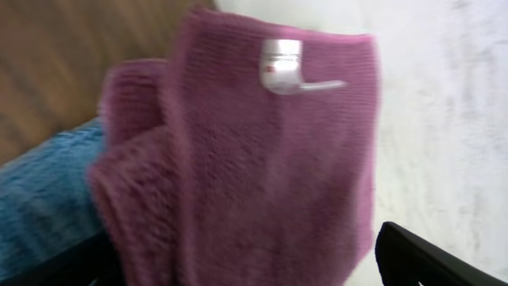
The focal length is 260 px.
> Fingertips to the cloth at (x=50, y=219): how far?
7.5 centimeters in a straight line.
